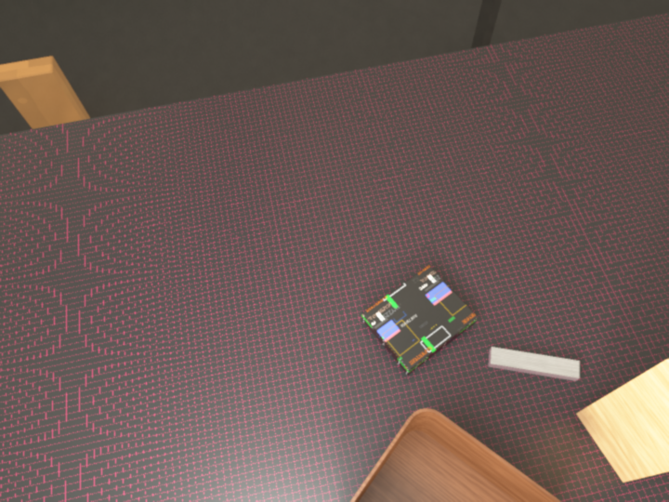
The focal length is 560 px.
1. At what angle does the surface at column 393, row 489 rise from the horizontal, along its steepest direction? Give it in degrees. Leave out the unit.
0
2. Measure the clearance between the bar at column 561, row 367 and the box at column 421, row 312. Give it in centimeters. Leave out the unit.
3.8
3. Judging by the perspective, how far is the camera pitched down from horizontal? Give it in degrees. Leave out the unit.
62
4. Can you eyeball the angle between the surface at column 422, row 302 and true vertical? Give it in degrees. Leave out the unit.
90
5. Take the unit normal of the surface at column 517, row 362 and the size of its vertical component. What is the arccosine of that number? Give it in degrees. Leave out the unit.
1
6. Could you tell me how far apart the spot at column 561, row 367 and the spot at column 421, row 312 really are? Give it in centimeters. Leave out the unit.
18.4
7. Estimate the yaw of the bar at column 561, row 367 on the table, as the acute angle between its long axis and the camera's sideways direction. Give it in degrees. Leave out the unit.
10
